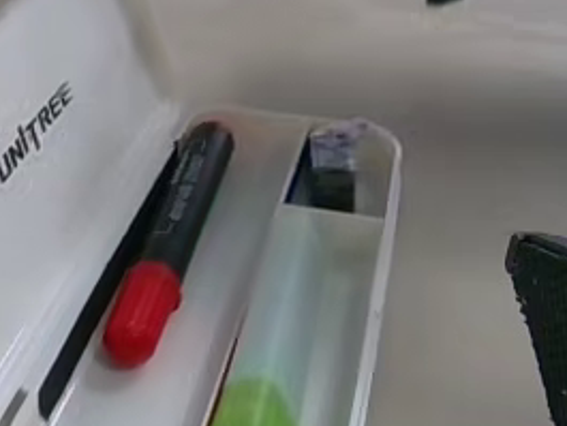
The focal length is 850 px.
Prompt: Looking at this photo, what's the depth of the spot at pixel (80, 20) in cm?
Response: 29.9

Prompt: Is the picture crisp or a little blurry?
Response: It is a little blurry, with soft edges and little fine detail.

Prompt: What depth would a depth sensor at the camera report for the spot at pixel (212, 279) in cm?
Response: 29.0

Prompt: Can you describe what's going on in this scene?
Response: An open, pale plastic case with compartments sits on a light grey surface. Inside are a black marker with a red cap, a translucent item with a lime-green end, and a small dark piece with a whitish top. Part of a black textured object shows at the right edge.

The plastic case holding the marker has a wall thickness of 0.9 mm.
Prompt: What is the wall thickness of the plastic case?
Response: 0.9 mm

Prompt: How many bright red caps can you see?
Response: Just one.

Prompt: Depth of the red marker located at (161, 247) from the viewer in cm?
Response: 28.0

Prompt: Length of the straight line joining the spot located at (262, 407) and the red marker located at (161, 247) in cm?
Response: 8.1

